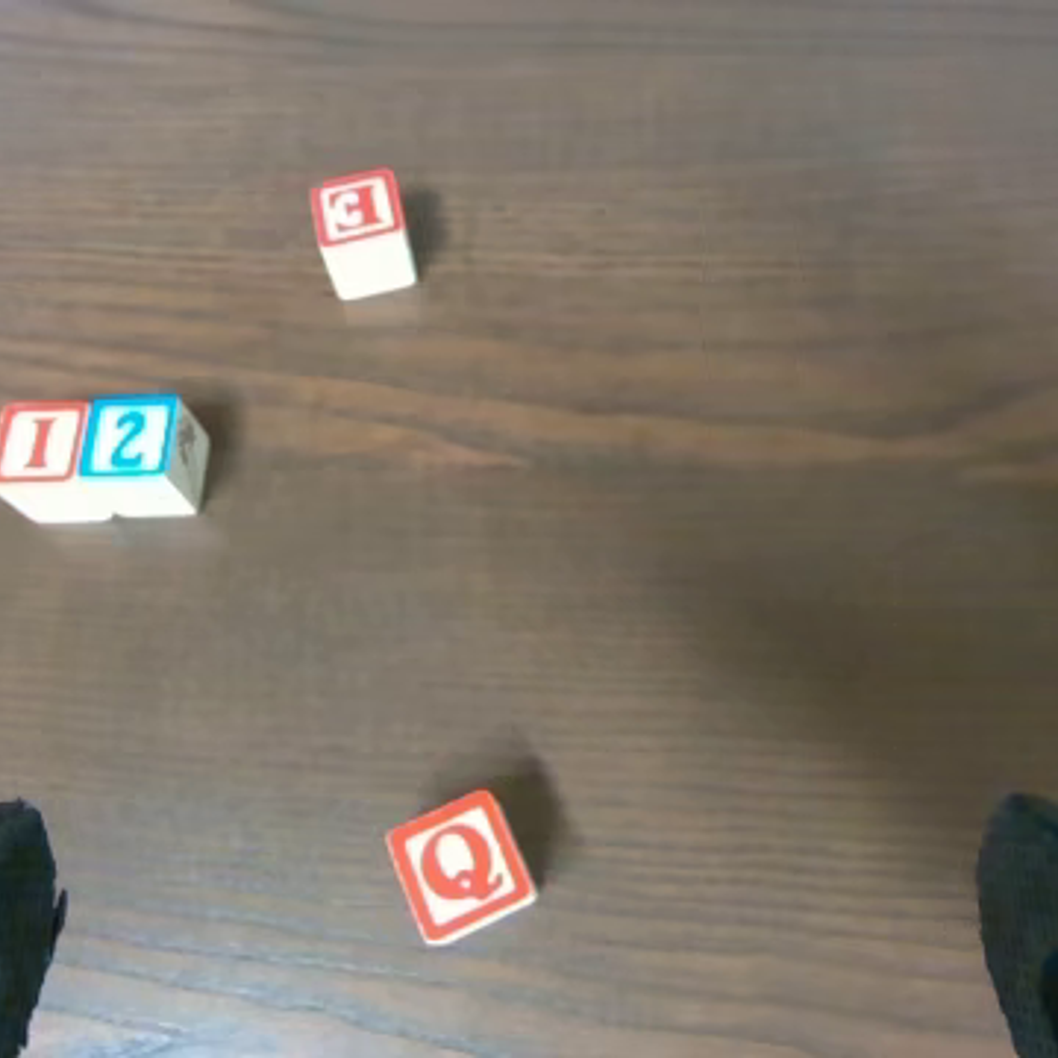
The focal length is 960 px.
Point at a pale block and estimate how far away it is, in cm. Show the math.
Pixel: (148, 445)
Opposite edges: (83, 455), (207, 455)
Size in the image = 207 - 83 = 124 px
Physical size ~ 3.9 cm
Depth = focal length * physical size / size in the image = 960 * 3.9 / 124 = 30.2 cm
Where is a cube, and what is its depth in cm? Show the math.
Pixel: (357, 201)
Opposite edges: (350, 178), (375, 293)
Size in the image = sqrt((375 - 350)**2 + (293 - 178)**2) = 118 px
Physical size ~ 4.0 cm
Depth = focal length * physical size / size in the image = 960 * 4.0 / 118 = 32.5 cm
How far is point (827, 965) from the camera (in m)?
0.26
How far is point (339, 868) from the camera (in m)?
0.28
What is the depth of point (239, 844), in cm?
28.0
